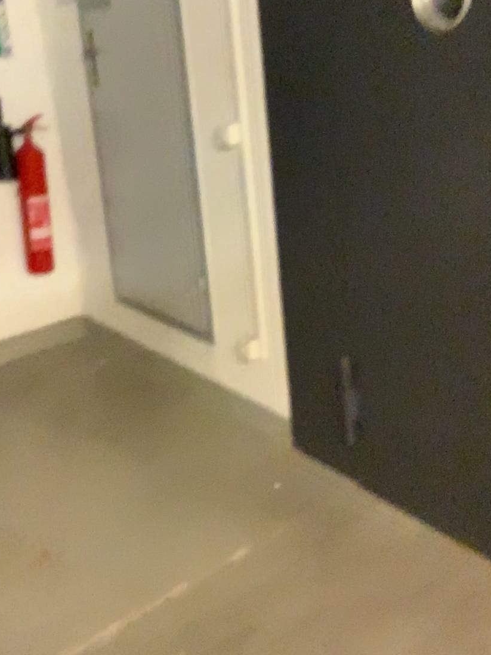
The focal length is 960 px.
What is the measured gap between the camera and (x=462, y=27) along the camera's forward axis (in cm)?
234

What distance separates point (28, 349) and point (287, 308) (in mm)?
1711

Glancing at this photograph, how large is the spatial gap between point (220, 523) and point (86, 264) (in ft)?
5.81

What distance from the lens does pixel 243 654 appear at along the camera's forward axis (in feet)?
8.13

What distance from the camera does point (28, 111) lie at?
14.7 ft

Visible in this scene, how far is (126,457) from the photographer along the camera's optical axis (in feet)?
11.8

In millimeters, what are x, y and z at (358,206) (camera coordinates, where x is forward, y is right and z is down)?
(2848, 336, -359)

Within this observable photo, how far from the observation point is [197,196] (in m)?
3.57

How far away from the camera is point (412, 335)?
2.80 m

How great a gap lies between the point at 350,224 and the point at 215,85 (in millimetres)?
777

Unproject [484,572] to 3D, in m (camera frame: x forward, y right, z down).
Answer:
(2.72, 0.65, 0.67)

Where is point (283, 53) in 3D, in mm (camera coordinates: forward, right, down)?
(2961, 117, -852)

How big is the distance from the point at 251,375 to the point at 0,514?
105 centimetres

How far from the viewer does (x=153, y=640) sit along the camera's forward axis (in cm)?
256

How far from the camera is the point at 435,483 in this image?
2.89 m

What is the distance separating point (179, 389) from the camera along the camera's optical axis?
4.03 metres

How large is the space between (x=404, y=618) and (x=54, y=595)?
0.98 metres
